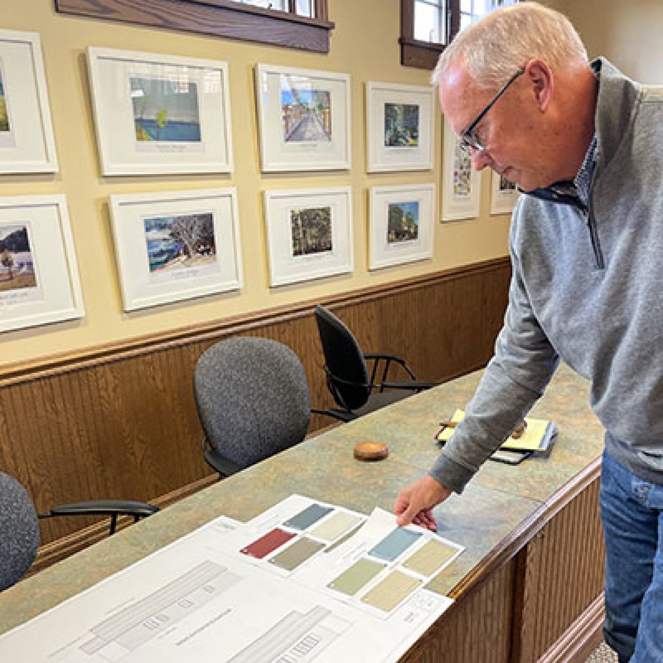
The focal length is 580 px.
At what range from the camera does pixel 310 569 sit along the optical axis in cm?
107

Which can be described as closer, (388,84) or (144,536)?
(144,536)

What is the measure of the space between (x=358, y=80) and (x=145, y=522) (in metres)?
2.62

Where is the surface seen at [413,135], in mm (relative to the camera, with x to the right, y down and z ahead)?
(498, -1184, 3484)

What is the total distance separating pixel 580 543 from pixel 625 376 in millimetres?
885

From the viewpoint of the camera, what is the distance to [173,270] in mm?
2486

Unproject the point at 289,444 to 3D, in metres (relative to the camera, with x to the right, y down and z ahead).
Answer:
(-0.15, 0.41, 2.07)

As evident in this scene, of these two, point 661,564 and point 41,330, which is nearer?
point 661,564

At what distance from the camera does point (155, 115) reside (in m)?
2.30

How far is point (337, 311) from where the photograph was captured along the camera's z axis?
3211 millimetres

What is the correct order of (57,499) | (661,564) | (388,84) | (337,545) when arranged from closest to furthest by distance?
(661,564), (337,545), (57,499), (388,84)

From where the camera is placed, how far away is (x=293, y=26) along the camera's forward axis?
2.70 metres

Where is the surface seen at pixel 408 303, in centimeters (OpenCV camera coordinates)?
(49, -18, 365)

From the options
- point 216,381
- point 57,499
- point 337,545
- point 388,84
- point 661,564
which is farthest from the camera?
point 388,84

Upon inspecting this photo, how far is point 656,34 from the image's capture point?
3980 millimetres

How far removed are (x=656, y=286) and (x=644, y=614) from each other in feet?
1.78

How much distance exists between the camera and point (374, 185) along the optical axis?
10.9 ft

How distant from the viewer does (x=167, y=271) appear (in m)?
2.47

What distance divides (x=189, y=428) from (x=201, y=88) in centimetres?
150

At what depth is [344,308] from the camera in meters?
3.25

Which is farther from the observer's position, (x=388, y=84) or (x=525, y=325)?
(x=388, y=84)

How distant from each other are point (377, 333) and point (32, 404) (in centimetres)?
197

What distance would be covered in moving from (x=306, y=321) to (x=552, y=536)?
6.12 feet
